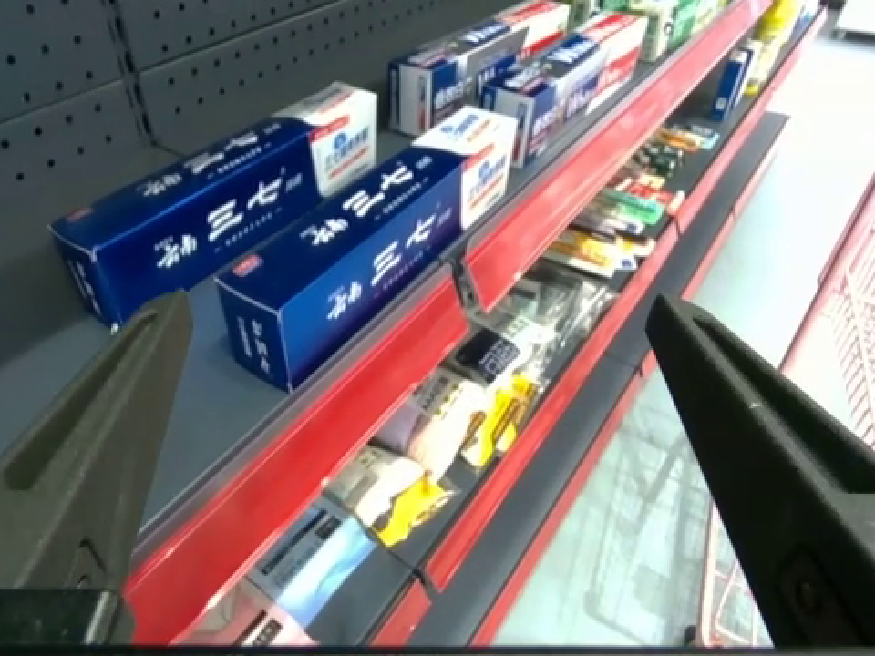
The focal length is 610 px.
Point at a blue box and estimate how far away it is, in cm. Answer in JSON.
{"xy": [325, 545], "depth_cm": 64.4}
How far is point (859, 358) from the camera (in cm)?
71.3
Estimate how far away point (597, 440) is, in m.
1.231
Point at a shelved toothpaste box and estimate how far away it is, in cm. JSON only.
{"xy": [438, 75], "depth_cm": 46.7}
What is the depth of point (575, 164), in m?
0.480
